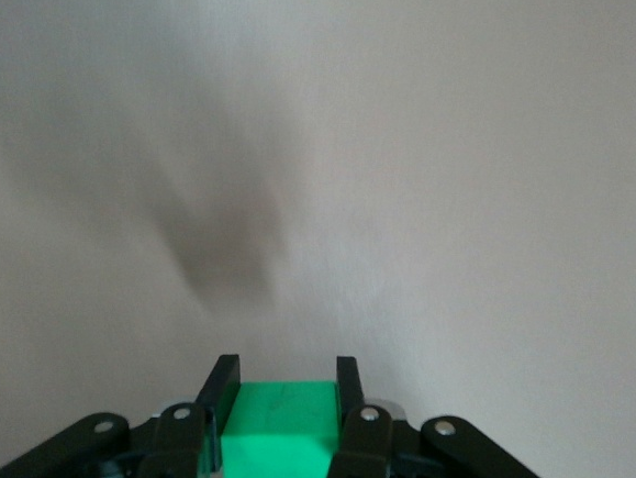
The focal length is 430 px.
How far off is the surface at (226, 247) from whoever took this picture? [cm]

Approx. 22.4 centimeters.

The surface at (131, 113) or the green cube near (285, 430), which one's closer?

The green cube near (285, 430).

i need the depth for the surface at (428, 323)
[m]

Approx. 0.251 meters.

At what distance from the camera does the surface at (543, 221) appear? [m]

Approx. 0.242 meters.

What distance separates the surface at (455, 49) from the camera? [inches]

Approx. 8.3 inches.

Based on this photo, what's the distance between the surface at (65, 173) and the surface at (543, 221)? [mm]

Approx. 255 millimeters.

